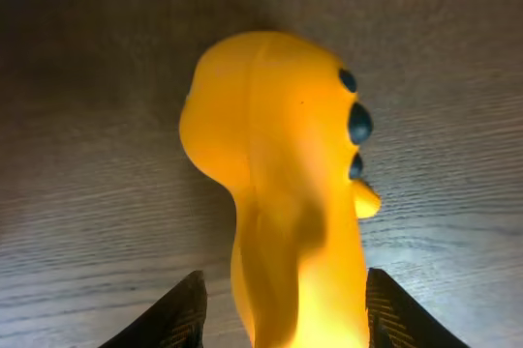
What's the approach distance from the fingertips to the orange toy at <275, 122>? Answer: Approx. 20 millimeters.
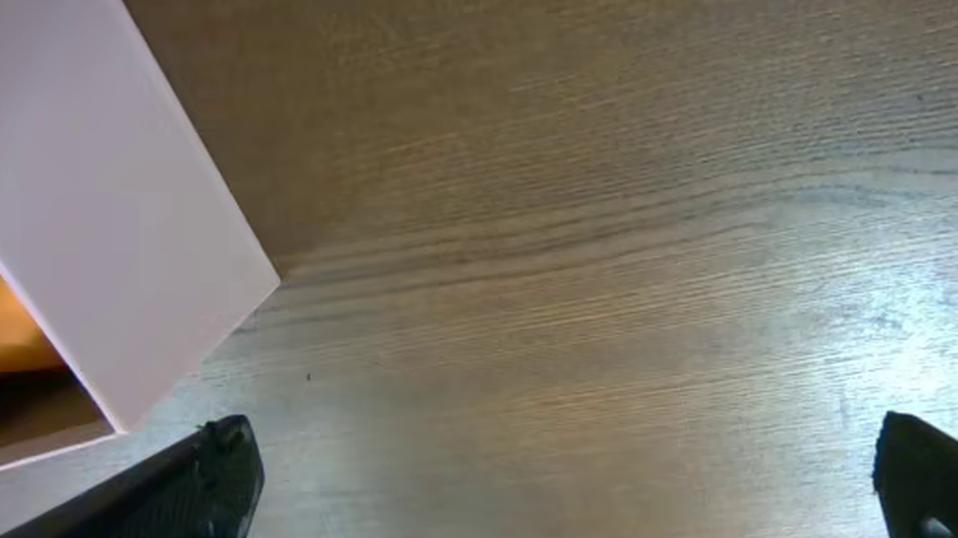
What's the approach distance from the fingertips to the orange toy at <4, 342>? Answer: Approx. 122 millimeters.
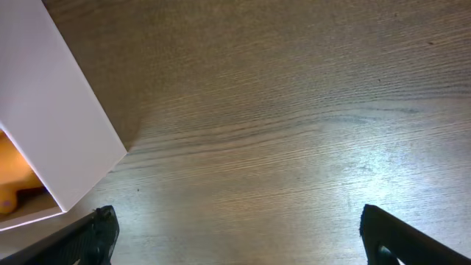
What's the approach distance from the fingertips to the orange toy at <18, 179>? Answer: Approx. 118 millimeters.
